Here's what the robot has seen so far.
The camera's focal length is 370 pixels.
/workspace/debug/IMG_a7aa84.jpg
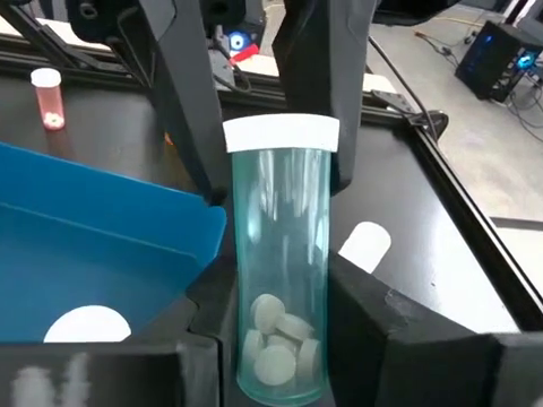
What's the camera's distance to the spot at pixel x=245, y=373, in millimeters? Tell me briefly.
About 82 mm from the camera.
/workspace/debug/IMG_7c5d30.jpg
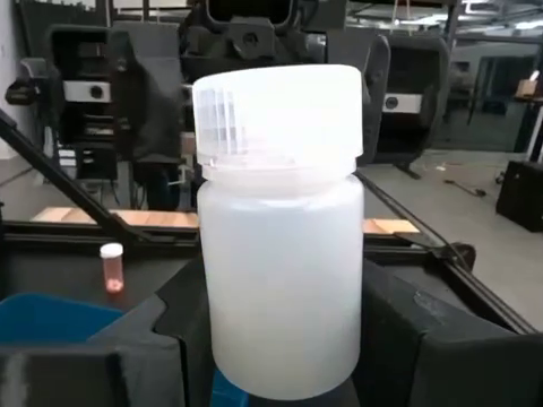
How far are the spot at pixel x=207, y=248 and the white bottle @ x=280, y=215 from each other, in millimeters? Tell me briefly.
19 mm
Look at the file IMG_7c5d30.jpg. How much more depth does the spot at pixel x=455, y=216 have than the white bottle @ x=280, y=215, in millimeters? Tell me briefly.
It's 3177 mm deeper.
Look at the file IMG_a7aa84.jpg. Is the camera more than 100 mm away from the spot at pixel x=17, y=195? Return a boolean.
True
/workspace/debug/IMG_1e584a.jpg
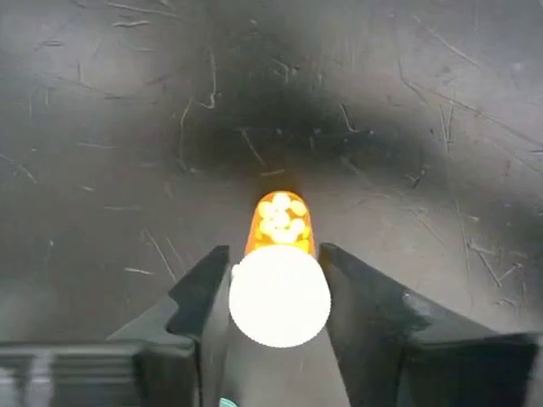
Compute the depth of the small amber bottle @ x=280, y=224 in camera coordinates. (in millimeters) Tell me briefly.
It's 124 mm away.
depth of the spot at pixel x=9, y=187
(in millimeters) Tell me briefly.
161 mm or so.
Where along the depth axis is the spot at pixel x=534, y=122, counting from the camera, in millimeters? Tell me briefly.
137 mm from the camera.
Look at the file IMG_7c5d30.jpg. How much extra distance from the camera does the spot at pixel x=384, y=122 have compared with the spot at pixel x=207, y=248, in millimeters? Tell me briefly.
Approximately 114 mm.
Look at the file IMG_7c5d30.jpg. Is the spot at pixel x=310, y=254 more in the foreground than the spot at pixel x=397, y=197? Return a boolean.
True
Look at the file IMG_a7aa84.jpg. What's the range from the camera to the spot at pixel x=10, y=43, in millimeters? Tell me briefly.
Its depth is about 460 mm.
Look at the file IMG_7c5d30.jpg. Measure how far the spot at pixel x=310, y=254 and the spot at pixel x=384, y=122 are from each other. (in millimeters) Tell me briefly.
It comes to 140 mm.
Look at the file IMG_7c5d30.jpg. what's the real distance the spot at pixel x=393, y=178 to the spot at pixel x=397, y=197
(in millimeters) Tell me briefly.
Just about 712 mm.
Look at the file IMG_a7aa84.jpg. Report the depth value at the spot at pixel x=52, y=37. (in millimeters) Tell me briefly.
It's 427 mm away.
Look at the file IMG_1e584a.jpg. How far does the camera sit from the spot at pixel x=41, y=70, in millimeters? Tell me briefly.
Its depth is about 144 mm.
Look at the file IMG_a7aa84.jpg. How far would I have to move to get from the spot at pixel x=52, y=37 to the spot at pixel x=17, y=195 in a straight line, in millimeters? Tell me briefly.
My estimate is 241 mm.
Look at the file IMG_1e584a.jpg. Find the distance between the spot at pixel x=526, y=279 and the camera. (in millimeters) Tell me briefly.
Its depth is about 157 mm.
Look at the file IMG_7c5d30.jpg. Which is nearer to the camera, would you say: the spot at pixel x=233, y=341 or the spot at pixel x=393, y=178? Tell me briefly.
the spot at pixel x=233, y=341
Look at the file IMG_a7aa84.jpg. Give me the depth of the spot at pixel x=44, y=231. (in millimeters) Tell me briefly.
300 mm or so.
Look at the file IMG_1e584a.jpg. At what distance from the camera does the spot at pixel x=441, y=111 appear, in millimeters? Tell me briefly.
138 mm or so.
